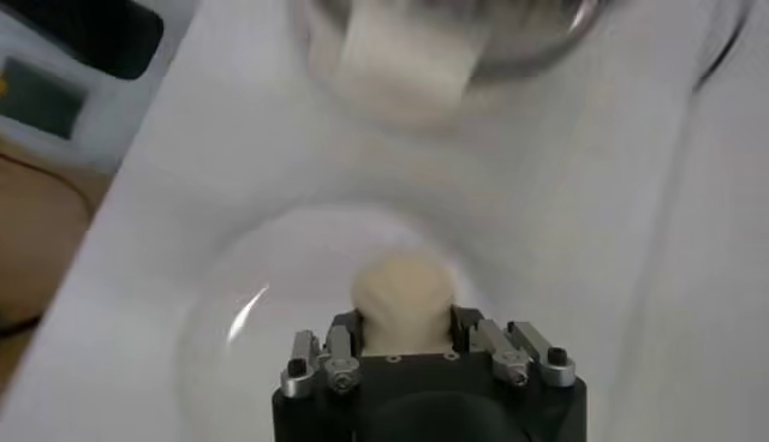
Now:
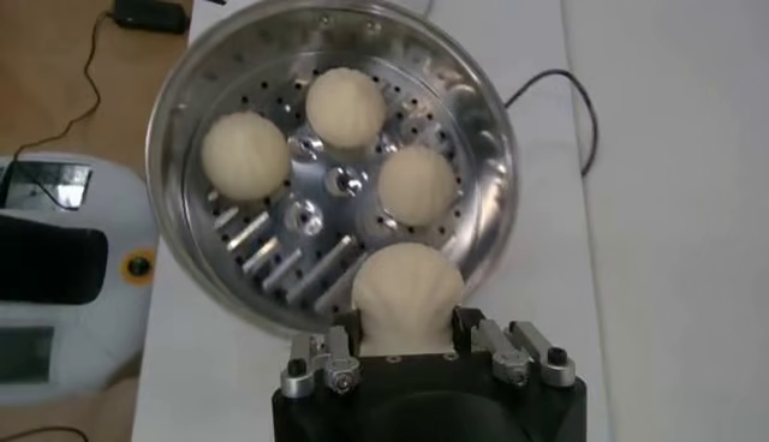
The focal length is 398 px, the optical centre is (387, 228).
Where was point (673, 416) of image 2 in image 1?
[716, 353]
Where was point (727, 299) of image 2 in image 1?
out of view
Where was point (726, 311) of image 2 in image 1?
out of view
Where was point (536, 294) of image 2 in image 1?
[614, 169]
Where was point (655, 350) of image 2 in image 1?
[724, 278]
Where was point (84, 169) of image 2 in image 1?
out of view
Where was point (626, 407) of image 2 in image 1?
[670, 322]
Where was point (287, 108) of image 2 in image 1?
out of view
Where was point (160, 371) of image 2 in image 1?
[188, 74]
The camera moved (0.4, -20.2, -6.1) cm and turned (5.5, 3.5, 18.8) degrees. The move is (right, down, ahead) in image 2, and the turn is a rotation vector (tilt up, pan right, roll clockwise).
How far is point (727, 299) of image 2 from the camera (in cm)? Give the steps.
Match in image 1: out of view, so can't triangulate
Depth ≈ 61.1 cm
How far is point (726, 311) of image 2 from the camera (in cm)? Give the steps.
Match in image 1: out of view, so can't triangulate
Depth ≈ 60.7 cm
